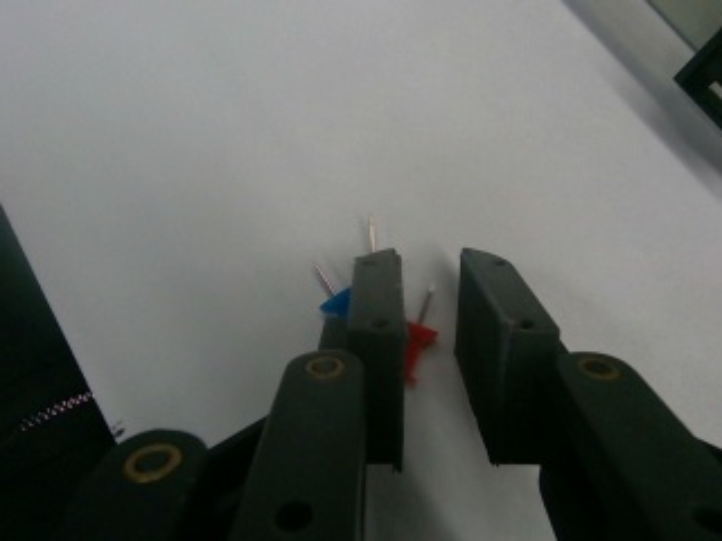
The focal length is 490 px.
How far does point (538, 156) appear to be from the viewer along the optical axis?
117mm

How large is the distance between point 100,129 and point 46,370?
0.084 meters

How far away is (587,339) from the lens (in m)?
0.108

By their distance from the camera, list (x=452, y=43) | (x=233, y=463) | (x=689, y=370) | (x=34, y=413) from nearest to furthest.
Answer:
(x=233, y=463) → (x=689, y=370) → (x=452, y=43) → (x=34, y=413)

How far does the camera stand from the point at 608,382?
0.064 metres

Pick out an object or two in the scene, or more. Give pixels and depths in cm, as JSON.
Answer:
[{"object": "red push pin", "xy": [418, 339], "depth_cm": 10.5}, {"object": "blue push pin", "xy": [335, 303], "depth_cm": 9.6}]

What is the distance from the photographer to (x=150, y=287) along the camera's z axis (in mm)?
125

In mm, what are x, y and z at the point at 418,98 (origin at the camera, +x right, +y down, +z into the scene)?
(15, -44, 124)

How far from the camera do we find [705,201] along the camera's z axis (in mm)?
110

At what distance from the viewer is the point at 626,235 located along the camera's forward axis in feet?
0.365

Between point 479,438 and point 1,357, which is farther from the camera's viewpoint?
point 1,357

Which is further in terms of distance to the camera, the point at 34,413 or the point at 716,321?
the point at 34,413

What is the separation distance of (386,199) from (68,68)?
0.319 ft

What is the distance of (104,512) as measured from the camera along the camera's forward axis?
5.0 centimetres

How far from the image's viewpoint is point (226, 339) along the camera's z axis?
0.393 ft

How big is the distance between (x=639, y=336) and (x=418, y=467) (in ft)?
0.189

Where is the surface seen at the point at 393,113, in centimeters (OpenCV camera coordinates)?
(0.8, -4.0, 12.4)
